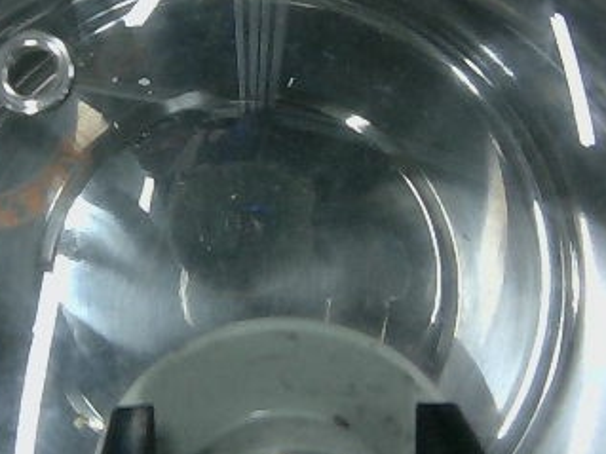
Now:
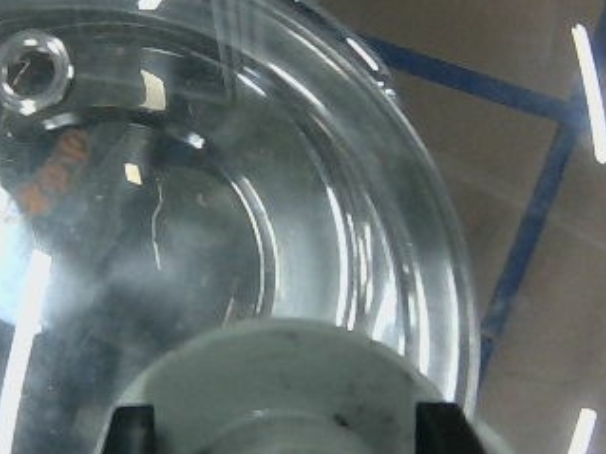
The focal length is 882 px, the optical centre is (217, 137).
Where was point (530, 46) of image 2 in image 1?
out of view
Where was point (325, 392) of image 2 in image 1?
moved
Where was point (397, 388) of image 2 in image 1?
moved
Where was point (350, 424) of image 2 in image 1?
moved
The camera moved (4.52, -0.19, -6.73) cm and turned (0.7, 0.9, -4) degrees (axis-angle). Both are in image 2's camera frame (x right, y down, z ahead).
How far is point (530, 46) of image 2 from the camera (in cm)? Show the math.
In image 1: out of view, so can't triangulate
Estimated depth ≈ 38.6 cm
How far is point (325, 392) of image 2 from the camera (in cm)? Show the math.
In image 1: it moved, so can't triangulate
Estimated depth ≈ 15.0 cm
